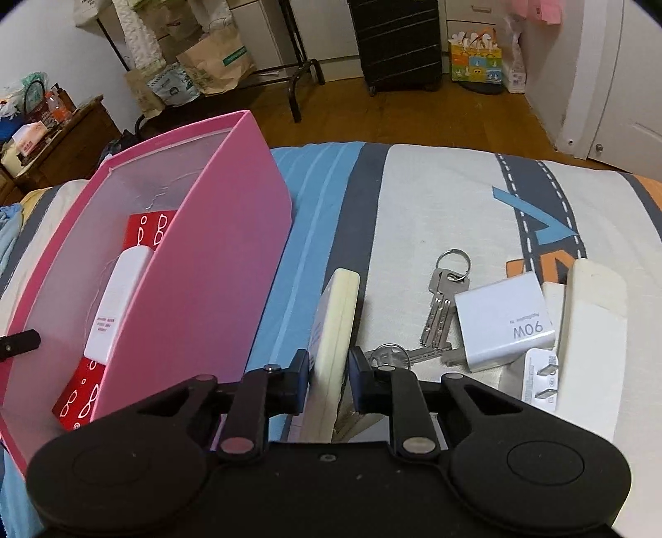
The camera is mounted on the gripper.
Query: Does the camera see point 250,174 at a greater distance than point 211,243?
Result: Yes
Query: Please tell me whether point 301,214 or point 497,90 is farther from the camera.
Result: Point 497,90
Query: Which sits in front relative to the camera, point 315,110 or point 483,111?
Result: Point 483,111
